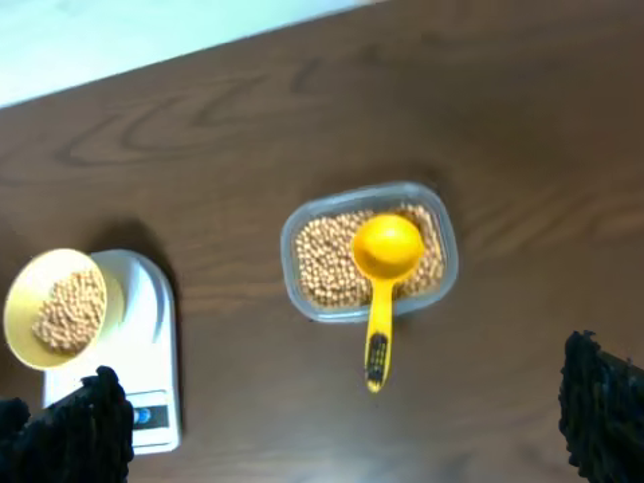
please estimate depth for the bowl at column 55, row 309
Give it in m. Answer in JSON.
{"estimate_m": 0.473}
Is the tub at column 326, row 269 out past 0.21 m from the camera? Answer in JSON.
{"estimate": true}
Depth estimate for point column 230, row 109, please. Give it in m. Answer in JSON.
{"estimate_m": 0.553}
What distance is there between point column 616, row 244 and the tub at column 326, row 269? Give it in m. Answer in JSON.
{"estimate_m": 0.293}
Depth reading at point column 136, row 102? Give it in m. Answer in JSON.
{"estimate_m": 0.583}
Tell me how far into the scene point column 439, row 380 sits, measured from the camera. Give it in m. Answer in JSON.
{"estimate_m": 0.433}
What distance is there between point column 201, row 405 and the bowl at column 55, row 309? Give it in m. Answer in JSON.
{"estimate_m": 0.190}
